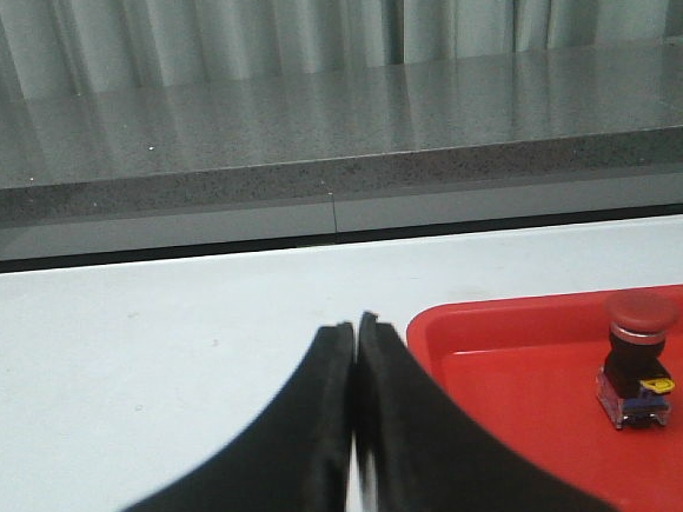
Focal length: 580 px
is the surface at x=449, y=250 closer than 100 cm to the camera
yes
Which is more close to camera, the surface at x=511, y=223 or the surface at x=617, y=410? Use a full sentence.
Of the surface at x=617, y=410 and the surface at x=511, y=223, the one nearer the lens is the surface at x=617, y=410.
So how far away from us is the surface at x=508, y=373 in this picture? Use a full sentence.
From the lens, the surface at x=508, y=373 is about 41 cm away.
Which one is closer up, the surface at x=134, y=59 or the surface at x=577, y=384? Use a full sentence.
Between the surface at x=134, y=59 and the surface at x=577, y=384, the one closer to the camera is the surface at x=577, y=384.
